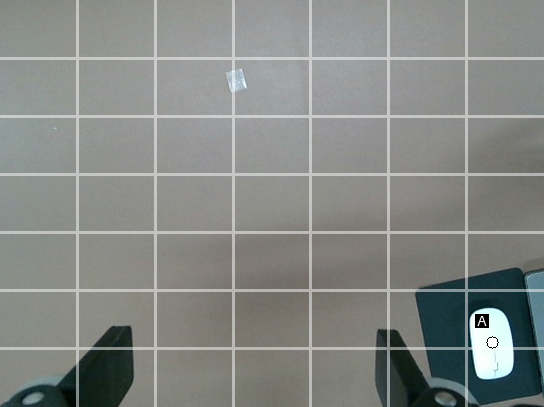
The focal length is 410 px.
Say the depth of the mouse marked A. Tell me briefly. Roughly 61.7 cm.
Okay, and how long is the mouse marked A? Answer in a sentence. My estimate is 11.1 cm.
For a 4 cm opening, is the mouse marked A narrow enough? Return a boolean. false
